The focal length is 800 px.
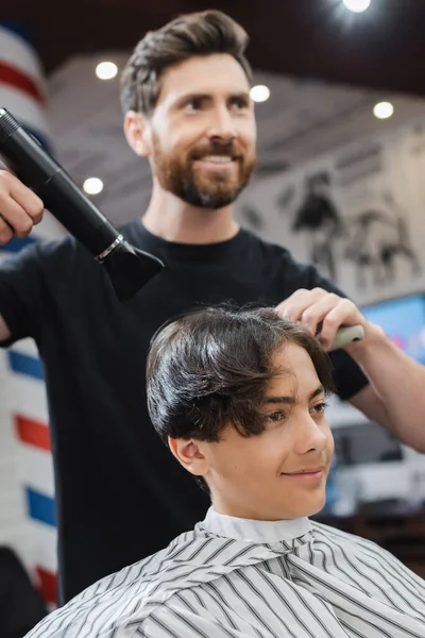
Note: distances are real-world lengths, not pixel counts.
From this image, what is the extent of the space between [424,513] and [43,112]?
130 inches

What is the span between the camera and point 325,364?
1.28 metres

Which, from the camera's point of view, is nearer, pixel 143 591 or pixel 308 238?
pixel 143 591

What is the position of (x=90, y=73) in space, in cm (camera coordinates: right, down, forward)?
(-66, -132, 432)

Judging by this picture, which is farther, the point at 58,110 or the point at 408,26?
the point at 58,110

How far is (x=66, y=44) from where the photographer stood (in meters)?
3.88

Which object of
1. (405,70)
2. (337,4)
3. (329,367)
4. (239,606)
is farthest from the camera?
(405,70)

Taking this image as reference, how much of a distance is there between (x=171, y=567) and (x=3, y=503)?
1681mm

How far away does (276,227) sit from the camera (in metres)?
6.14

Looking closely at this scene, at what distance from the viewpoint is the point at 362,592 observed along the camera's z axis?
1.17 m

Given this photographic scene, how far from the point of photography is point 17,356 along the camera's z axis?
272 centimetres

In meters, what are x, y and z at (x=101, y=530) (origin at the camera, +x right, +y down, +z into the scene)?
(-0.20, 0.37, 1.41)

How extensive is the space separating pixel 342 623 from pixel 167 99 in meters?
0.99

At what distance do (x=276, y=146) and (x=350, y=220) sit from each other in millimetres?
737

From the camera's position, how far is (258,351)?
3.91 feet

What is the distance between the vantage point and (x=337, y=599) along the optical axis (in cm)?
115

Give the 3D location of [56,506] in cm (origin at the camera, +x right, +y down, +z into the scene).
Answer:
(-29, 35, 147)

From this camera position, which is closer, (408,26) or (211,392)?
(211,392)

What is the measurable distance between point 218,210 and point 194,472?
0.55m

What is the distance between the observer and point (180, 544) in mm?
1222

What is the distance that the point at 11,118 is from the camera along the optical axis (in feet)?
3.80

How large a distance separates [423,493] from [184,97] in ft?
14.3

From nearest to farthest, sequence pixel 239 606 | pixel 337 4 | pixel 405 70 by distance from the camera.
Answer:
pixel 239 606 → pixel 337 4 → pixel 405 70
